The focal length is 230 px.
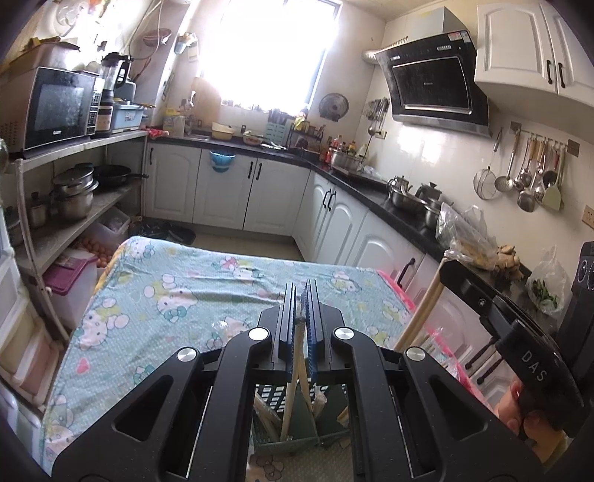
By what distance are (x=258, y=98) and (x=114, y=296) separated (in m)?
2.117

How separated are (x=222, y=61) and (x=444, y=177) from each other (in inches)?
83.71

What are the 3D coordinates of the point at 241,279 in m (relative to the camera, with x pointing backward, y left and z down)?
(-0.515, 0.127, 0.098)

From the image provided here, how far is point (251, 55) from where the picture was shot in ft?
5.469

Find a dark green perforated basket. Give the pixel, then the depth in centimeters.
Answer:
(270,396), 20.6 centimeters

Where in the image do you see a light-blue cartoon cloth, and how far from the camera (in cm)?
(178,296), 40.3 cm

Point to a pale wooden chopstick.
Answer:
(290, 393)

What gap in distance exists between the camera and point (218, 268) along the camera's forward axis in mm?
528

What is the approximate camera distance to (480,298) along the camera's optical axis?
0.341ft

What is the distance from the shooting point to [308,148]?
2017 millimetres

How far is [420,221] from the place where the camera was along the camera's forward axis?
0.817 metres

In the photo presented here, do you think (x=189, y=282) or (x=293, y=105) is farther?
(x=293, y=105)

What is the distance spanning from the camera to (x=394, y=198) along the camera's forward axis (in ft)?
3.144

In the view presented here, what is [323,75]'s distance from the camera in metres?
1.840

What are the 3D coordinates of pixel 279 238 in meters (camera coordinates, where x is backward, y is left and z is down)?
(-1.963, 0.149, 0.013)

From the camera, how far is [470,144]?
0.944 meters

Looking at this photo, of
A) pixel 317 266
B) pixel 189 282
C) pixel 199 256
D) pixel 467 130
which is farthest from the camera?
pixel 467 130

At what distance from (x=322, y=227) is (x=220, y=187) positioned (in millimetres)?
787

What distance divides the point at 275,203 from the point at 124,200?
117.0 cm

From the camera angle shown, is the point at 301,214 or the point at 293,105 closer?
the point at 301,214
